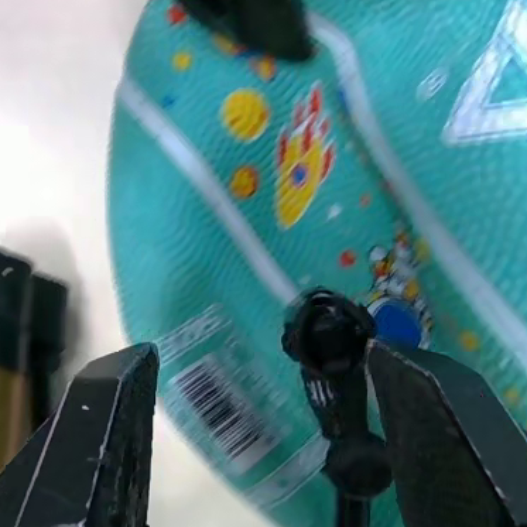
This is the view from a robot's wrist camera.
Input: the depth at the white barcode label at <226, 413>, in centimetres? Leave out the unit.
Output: 15.2
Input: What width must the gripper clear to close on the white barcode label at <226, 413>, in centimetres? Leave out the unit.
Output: 1.3
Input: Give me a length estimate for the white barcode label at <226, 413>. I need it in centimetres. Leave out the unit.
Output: 3.1
